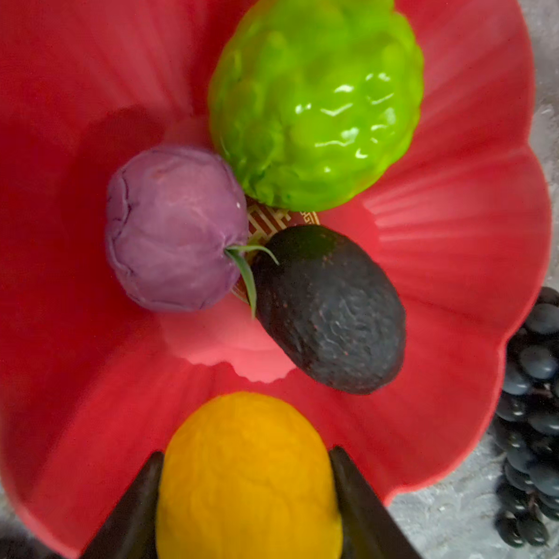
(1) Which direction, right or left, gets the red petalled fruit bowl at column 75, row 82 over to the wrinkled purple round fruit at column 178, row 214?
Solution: right
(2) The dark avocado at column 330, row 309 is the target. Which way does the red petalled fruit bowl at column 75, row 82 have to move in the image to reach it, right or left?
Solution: right
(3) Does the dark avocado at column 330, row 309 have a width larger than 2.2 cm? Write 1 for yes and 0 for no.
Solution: 1
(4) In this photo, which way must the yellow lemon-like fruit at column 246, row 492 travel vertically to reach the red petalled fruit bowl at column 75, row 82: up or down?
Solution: up
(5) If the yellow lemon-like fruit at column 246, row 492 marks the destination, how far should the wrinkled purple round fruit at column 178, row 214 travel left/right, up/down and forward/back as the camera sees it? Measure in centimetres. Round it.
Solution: right by 2, then down by 6, then back by 3
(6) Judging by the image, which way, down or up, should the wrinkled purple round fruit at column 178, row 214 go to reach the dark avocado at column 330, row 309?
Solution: down
